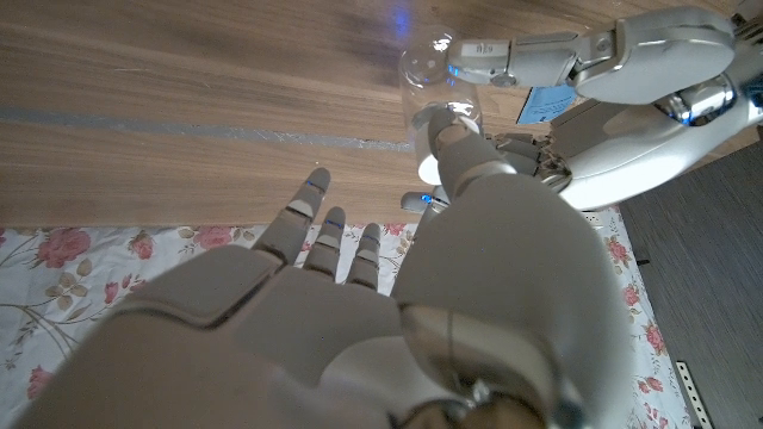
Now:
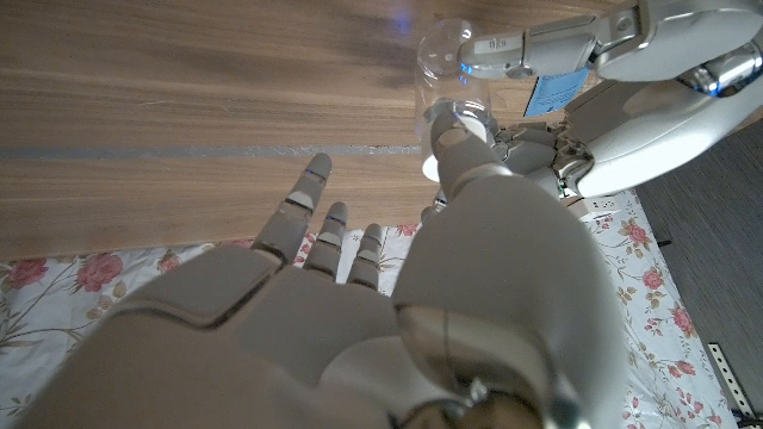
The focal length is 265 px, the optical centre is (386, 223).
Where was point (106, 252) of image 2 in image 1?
[73, 227]
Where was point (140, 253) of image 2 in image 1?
[110, 231]
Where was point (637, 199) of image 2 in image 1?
[620, 217]
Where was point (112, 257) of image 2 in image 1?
[79, 234]
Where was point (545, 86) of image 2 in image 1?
[539, 95]
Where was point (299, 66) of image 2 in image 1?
[288, 46]
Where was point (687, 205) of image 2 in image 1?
[666, 227]
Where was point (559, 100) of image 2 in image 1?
[552, 111]
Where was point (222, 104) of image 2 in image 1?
[203, 79]
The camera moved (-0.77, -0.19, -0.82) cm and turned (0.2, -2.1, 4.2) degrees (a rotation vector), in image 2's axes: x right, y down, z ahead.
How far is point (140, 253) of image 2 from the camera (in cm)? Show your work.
In image 1: (110, 231)
Lens distortion: small
With the camera's turn undone = (110, 231) rotated by (-0.2, 2.1, -4.2) degrees = (131, 251)
Parallax in x = 131 - 140 = -9 px, too small to triangulate
Depth ≈ 47.2 cm
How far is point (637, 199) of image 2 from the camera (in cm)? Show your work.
In image 1: (620, 217)
Lens distortion: small
With the camera's turn undone = (620, 217) rotated by (-0.2, 2.1, -4.2) degrees = (637, 200)
Parallax in y = 200 - 199 = 1 px, too small to triangulate
Depth ≈ 87.9 cm
